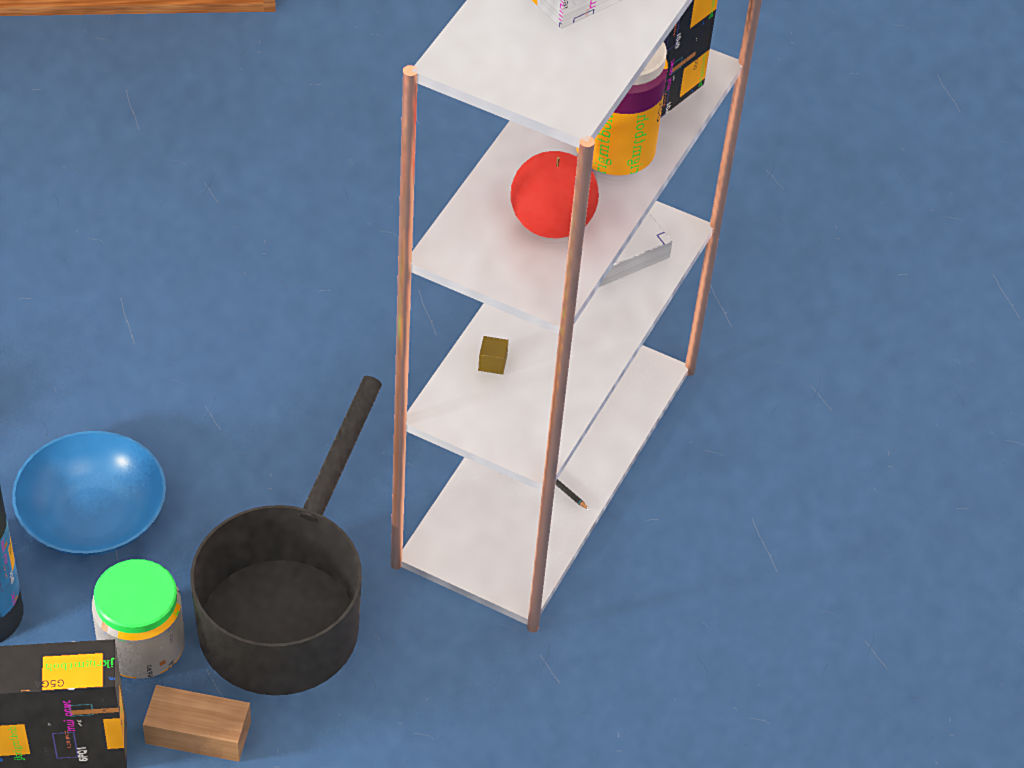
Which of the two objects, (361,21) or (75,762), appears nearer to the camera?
(75,762)

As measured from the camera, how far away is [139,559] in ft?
7.71

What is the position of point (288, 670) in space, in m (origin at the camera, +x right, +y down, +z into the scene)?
(-0.221, 0.284, 2.333)

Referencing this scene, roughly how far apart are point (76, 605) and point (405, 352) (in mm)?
488

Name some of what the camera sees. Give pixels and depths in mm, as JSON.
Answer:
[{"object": "bowl", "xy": [89, 493], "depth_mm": 2508}, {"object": "block", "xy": [493, 355], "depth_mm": 2314}]

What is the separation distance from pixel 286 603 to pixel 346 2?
925mm

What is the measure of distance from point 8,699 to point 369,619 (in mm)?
407

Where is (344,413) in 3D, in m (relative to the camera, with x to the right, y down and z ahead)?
(-0.185, 0.033, 2.600)

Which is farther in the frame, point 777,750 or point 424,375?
point 424,375

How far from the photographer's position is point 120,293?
2.69m

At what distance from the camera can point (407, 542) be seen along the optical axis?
8.144 feet

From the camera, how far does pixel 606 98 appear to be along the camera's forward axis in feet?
6.29

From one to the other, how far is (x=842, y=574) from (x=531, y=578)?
13.08 inches

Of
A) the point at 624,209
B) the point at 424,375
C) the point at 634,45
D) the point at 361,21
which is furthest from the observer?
the point at 361,21

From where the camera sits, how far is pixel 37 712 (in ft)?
7.24

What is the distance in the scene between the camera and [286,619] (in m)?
2.42

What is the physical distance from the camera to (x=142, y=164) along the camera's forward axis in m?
2.82

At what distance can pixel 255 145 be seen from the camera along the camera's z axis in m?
2.85
